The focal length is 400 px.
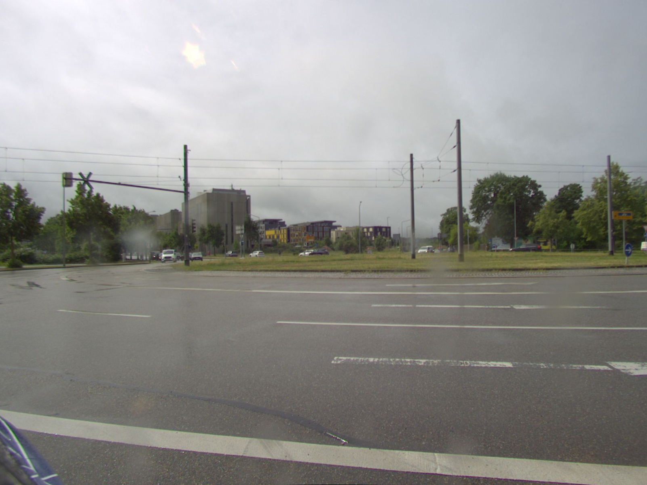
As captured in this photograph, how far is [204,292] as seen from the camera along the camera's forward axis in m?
12.6

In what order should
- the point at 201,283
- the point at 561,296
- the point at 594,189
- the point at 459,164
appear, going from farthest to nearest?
the point at 594,189 → the point at 459,164 → the point at 201,283 → the point at 561,296

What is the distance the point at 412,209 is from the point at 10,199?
1714 inches

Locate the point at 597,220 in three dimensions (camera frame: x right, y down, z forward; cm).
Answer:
(4081, -309, 5861)

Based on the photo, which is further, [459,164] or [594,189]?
[594,189]

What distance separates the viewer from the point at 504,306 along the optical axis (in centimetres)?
841

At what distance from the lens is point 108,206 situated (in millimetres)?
53973

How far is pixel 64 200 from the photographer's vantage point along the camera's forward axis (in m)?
49.3

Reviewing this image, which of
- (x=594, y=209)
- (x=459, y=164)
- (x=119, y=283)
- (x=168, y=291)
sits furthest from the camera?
(x=594, y=209)

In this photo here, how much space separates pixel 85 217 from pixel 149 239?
28902mm

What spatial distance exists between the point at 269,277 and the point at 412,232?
18870mm

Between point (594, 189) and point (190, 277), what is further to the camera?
point (594, 189)

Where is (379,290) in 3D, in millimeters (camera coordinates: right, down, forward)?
(1683, 1397, 11926)

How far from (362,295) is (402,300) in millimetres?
1359

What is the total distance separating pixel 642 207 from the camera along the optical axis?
56386 mm

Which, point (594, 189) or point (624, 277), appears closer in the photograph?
point (624, 277)

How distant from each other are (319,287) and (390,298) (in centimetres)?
358

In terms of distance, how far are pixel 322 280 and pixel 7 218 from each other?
43.6 metres

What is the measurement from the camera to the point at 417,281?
14379mm

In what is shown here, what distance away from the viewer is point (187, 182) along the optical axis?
98.2 ft

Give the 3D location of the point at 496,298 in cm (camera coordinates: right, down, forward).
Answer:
(430, 135, 986)

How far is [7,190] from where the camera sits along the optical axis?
44953mm

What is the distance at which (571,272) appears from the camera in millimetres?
15394
